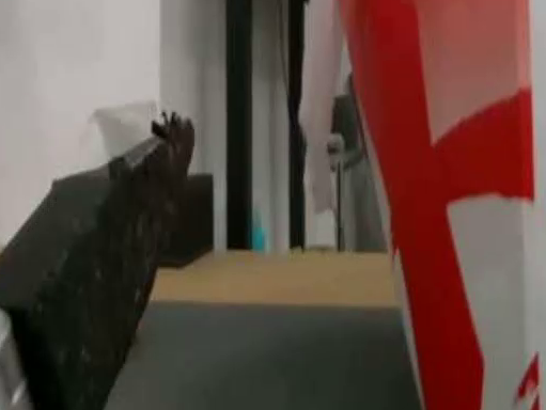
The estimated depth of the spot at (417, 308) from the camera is 9.3 in.
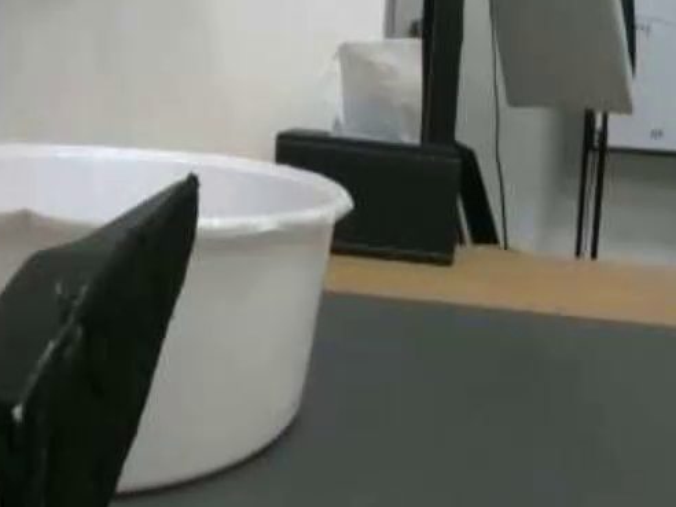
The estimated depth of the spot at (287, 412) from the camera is 13.2 in.
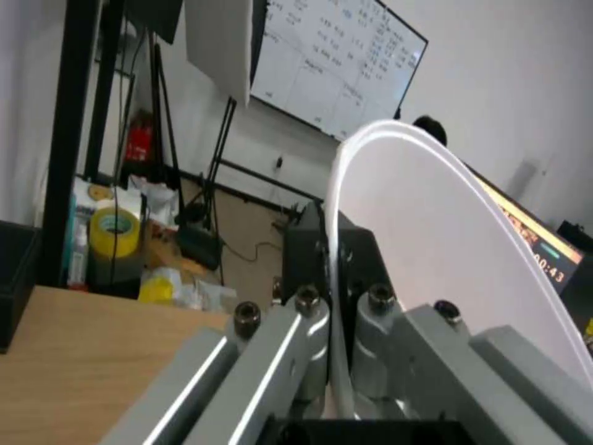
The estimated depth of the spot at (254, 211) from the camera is 122.7 in.
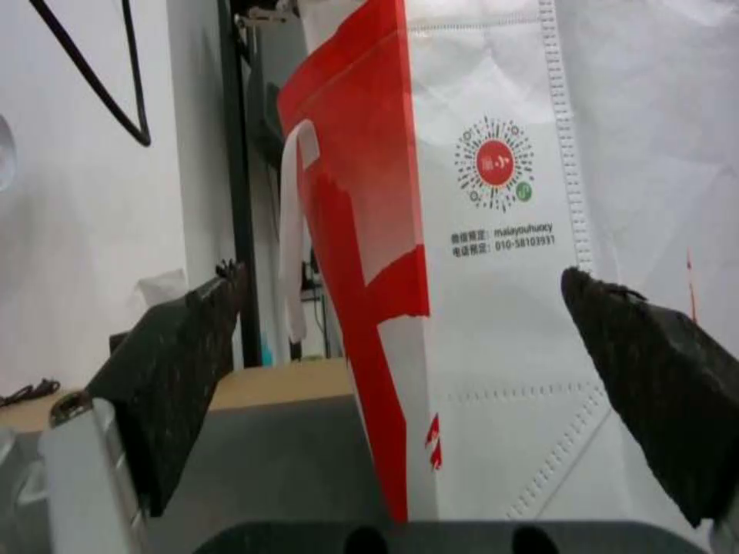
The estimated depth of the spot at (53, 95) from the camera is 34.2 in.
